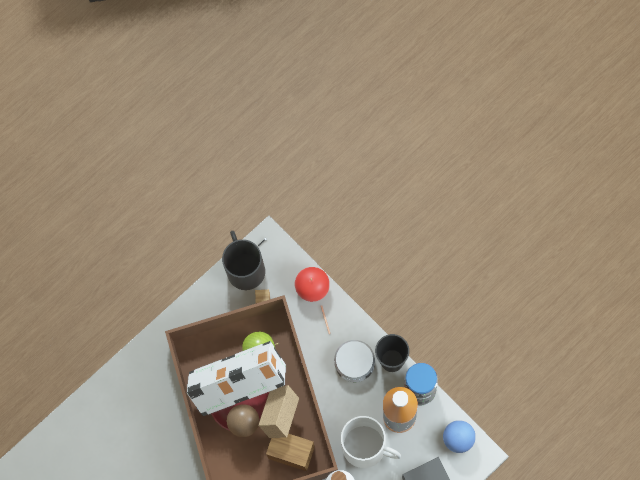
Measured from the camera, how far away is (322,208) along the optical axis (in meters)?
4.10

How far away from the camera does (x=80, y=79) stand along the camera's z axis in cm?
424.1

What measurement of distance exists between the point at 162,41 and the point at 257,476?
62.53 inches

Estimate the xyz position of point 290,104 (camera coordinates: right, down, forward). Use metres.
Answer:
(-0.082, -0.376, 4.192)

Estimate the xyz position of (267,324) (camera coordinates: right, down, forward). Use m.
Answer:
(-0.111, 0.179, 3.206)

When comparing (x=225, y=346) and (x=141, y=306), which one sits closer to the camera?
(x=225, y=346)

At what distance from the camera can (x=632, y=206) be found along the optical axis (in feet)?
13.33

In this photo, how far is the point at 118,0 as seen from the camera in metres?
4.31

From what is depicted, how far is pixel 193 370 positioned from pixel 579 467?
123.9cm

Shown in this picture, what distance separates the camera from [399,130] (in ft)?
13.63

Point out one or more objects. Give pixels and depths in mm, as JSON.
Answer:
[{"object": "box", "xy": [236, 378], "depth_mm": 3030}, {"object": "cup", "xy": [392, 352], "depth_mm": 3176}]

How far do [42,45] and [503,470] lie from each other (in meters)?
1.75

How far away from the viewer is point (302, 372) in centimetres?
317.3

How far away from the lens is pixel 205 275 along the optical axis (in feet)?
10.65

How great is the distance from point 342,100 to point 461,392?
0.88 metres

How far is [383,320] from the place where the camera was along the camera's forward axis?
4.00 metres

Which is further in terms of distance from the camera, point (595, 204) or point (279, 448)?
point (595, 204)
